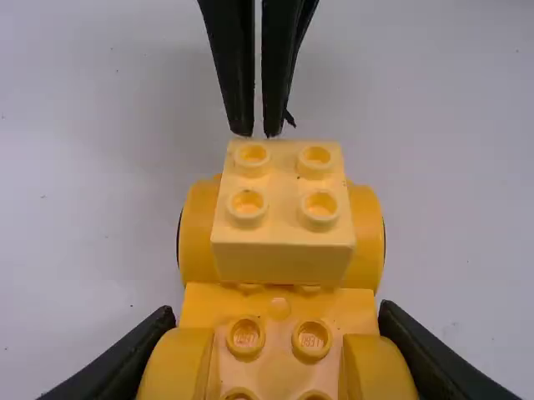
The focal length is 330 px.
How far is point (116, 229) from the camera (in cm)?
12.5
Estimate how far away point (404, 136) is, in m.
0.16
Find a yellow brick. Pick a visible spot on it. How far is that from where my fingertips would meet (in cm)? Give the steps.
Where the fingertips would meet: pixel (275, 321), depth ≈ 9.5 cm
Yellow brick: pixel (282, 231), depth ≈ 7.0 cm
Forward = object depth - fingertip depth = 7.0 - 9.5 = -2.5 cm
Right of the fingertips ≈ 0.1 cm
Down from the fingertips ≈ -2.8 cm
Distance = sqrt(forward^2 + right^2 + down^2) = sqrt((-2.5)^2 + 0.1^2 + (-2.8)^2) = 3.8 cm
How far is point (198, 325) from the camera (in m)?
0.08
